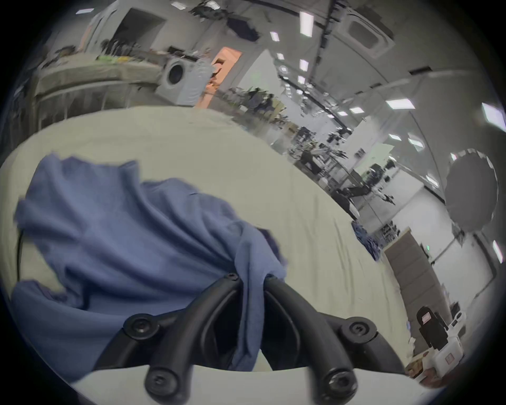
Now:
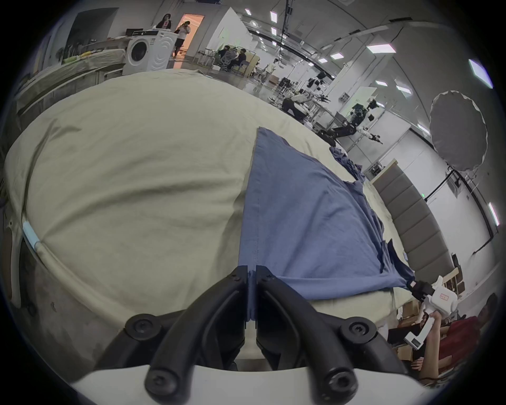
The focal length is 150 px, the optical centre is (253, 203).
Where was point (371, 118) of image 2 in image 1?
[387, 179]
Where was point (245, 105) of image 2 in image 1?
[280, 178]
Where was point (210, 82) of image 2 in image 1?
[243, 138]
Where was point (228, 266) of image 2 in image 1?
out of view
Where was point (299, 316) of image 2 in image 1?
on the gripper
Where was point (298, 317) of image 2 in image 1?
on the gripper
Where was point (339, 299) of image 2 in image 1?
out of view
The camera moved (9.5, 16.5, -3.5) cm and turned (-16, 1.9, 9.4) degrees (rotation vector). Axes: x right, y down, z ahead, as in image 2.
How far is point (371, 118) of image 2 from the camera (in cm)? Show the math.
Same point in image 1: (387, 179)
Lens distortion: too large to triangulate
Depth by eye ≈ 173.9 cm
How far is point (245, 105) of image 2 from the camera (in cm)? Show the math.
Same point in image 1: (280, 178)
Lens distortion: too large to triangulate
Depth by eye ≈ 58.2 cm
